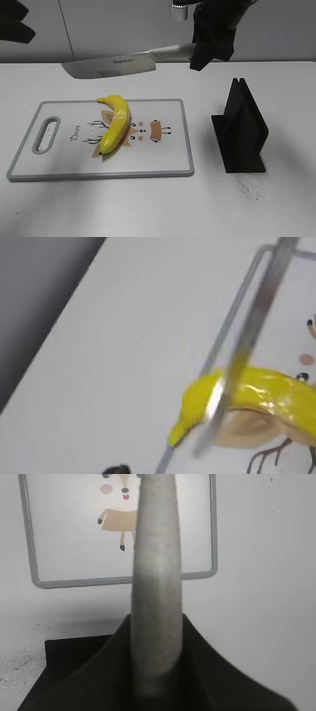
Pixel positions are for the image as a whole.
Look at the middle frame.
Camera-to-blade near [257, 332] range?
16.1 inches
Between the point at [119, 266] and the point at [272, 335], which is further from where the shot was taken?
the point at [119, 266]
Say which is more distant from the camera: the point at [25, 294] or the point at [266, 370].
the point at [25, 294]
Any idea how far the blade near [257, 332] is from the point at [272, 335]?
0.5 inches
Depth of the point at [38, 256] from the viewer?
21.2 inches
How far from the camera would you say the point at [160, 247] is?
19.1 inches
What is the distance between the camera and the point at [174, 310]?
17.7 inches
